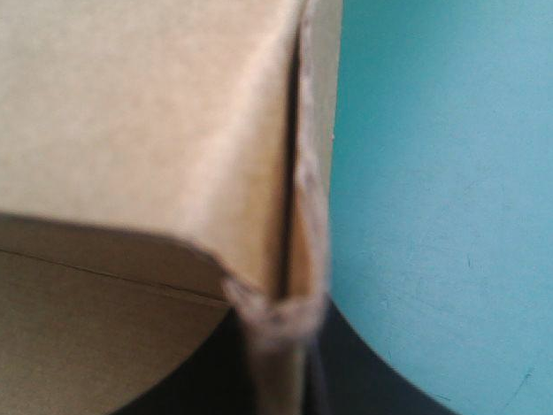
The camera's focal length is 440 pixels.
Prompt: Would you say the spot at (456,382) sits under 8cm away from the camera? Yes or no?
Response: No.

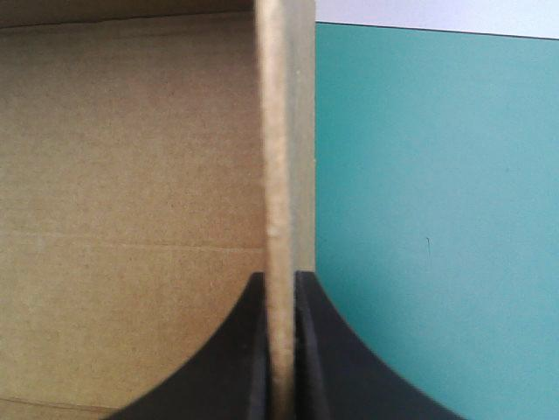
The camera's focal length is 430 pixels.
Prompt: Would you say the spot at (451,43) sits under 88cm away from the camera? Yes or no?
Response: Yes.

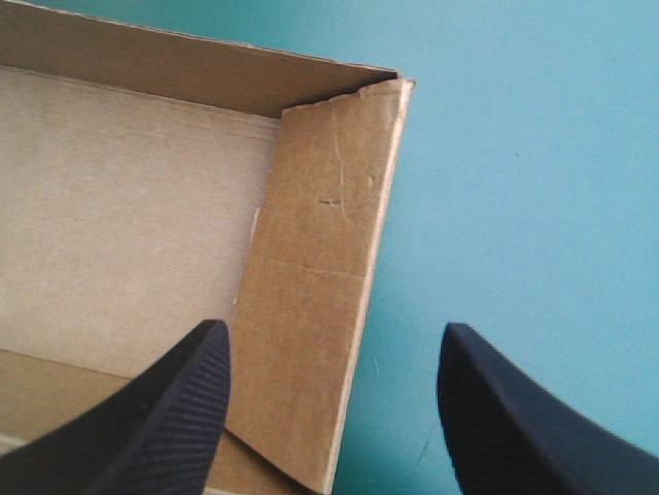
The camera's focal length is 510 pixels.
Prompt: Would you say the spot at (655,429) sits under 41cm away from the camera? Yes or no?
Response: Yes.

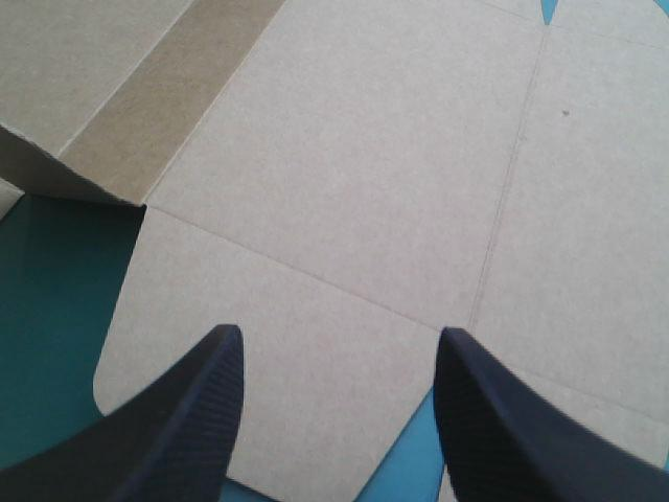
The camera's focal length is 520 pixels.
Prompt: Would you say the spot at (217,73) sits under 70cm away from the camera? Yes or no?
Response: Yes.

